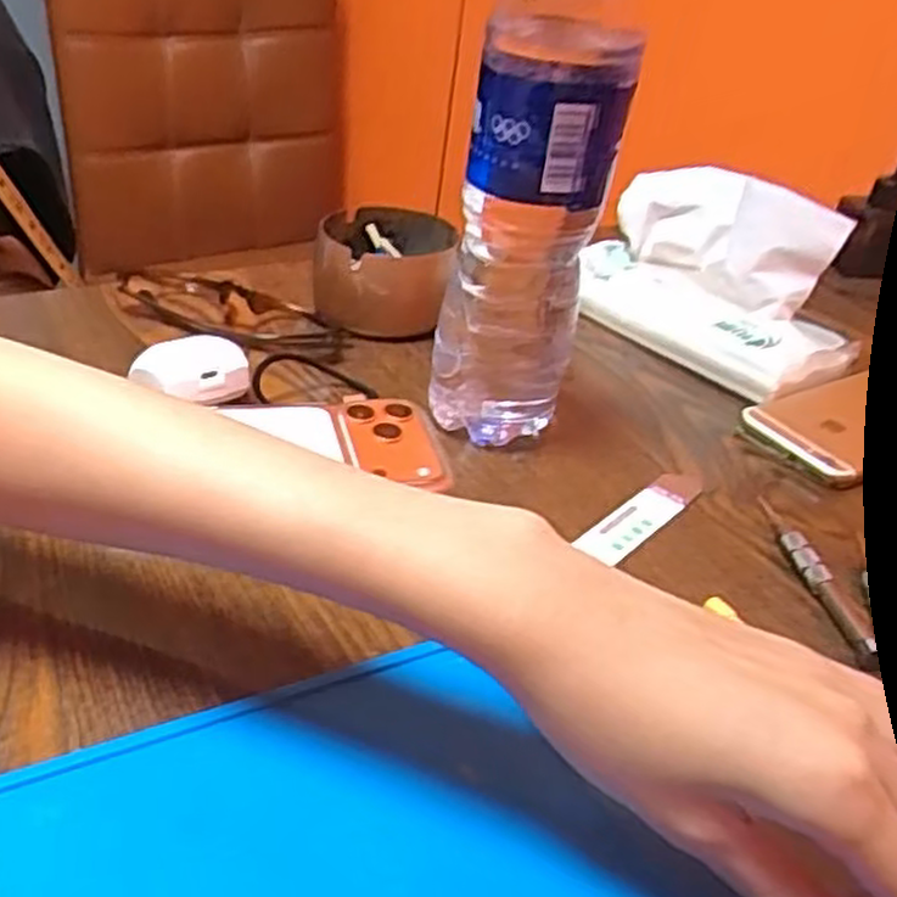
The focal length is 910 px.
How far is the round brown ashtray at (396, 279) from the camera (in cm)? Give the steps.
Edge pixels: (312, 267), (453, 267)
True size ≈ 8.6 cm
Size in the image = 453 − 312 = 141 px
Depth = focal length × true size ÷ size in the image = 910 × 8.6 ÷ 141 = 55.5 cm
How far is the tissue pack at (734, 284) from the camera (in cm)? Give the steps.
Edge pixels: (583, 249), (840, 249)
True size ≈ 15.0 cm
Size in the image = 840 − 583 = 257 px
Depth = focal length × true size ÷ size in the image = 910 × 15.0 ÷ 257 = 53.1 cm
